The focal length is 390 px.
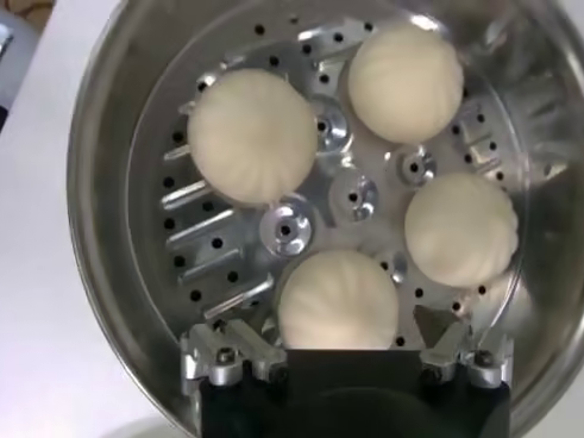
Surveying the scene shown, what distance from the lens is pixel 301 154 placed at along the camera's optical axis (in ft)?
0.75

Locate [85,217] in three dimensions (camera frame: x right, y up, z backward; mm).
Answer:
(-91, 1, -179)

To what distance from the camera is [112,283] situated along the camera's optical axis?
0.624 feet

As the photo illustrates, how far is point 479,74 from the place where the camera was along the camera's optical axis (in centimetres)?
27.1

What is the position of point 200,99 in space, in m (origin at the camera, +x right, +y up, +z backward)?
(-0.053, 0.069, -0.231)

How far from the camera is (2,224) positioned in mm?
360

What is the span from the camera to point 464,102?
0.892ft

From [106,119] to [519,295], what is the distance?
0.883 feet

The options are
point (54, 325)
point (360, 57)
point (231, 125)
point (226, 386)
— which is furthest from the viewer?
point (54, 325)

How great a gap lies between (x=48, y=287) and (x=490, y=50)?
408 mm

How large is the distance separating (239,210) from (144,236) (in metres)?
0.06

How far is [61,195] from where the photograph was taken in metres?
0.37

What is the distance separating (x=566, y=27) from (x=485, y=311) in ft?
0.60

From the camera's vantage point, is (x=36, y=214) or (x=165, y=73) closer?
(x=165, y=73)

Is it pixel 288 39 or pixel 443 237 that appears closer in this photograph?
pixel 443 237

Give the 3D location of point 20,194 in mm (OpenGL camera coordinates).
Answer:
(-240, 22, -363)

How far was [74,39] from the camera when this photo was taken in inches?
14.87

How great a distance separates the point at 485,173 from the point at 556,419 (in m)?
0.29

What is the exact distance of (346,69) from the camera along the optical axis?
0.27 m

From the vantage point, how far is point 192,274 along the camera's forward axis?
0.25 metres

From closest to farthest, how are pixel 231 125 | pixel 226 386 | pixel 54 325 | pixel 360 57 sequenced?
pixel 226 386, pixel 231 125, pixel 360 57, pixel 54 325

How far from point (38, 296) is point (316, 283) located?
0.28 metres

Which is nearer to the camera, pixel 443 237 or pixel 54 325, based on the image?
pixel 443 237
